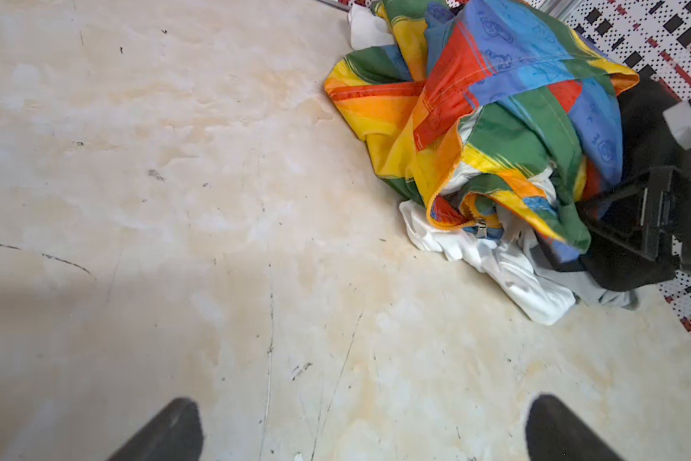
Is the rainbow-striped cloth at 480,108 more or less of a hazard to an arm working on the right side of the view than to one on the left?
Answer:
more
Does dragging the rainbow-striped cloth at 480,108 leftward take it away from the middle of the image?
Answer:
no
